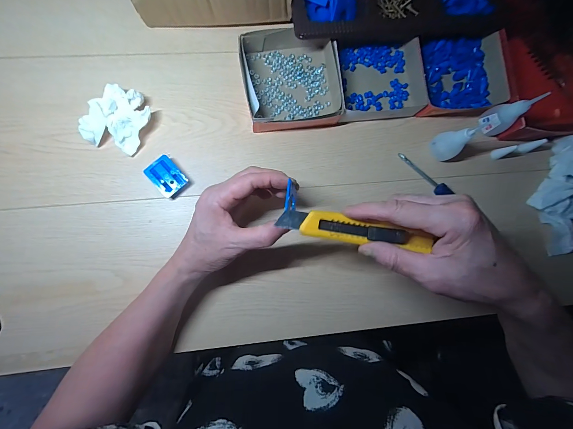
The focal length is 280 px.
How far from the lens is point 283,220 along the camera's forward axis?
259 mm

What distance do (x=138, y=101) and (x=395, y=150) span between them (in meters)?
0.345

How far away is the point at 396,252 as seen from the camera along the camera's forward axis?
239mm

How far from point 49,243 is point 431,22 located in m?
0.578

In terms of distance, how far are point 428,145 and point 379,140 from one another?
2.70 inches

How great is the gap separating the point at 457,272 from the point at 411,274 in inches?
1.28

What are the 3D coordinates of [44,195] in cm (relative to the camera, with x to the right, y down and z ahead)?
(-29.8, -2.3, 34.6)

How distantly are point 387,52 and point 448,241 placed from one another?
0.316 m

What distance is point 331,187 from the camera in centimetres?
38.3

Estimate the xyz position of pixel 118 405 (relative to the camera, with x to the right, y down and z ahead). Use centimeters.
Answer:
(-16.5, 18.8, 27.7)

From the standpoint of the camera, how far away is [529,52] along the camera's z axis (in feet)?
1.358

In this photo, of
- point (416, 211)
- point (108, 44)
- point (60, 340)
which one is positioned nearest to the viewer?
point (416, 211)

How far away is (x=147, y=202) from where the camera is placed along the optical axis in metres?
0.357

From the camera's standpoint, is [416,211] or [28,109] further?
[28,109]

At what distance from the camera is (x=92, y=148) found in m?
0.358

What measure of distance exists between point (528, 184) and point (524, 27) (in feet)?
0.778

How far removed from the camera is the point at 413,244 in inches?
10.22

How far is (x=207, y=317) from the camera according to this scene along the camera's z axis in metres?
0.356

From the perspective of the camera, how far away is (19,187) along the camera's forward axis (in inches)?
13.59

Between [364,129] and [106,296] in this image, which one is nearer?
[106,296]

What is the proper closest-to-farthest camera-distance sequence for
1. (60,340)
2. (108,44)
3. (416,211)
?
(416,211) → (60,340) → (108,44)

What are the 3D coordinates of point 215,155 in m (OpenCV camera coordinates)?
(-0.094, -0.078, 0.373)

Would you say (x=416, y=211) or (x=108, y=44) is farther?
(x=108, y=44)
